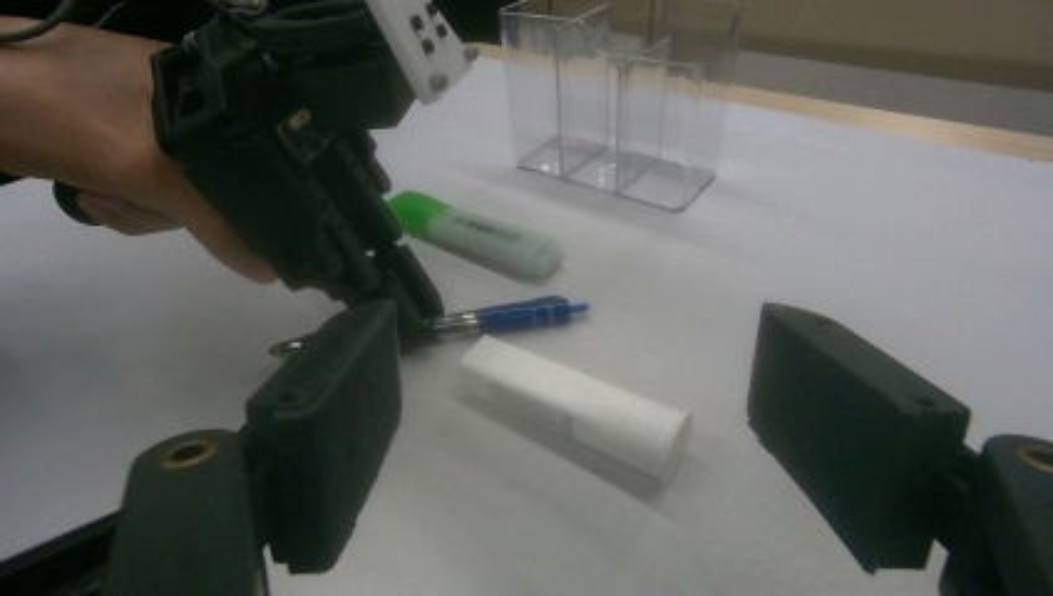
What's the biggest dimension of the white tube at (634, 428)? 0.087 m
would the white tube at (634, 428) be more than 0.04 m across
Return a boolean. False
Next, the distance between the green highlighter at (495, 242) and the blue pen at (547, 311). 0.058 m
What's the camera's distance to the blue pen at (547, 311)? 0.255 m
